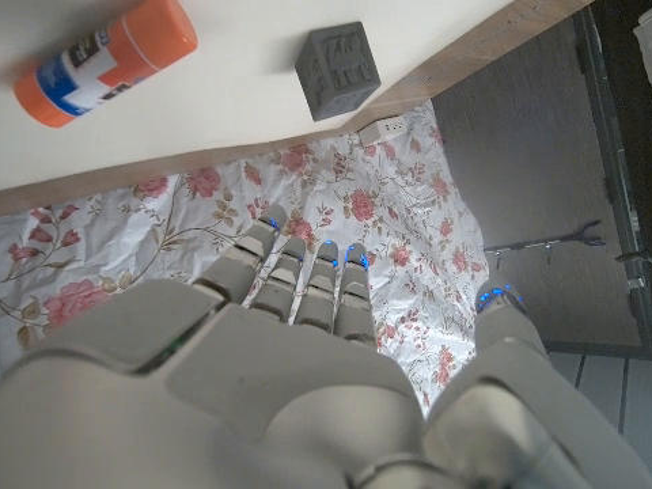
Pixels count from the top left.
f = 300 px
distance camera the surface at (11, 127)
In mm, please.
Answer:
221 millimetres.
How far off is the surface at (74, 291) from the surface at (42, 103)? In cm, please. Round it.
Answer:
36 centimetres.
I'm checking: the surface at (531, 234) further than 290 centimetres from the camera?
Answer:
No.
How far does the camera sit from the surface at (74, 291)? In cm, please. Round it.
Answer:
45 centimetres.
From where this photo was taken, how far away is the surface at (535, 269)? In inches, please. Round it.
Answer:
77 inches.
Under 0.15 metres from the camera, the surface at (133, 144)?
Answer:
No.
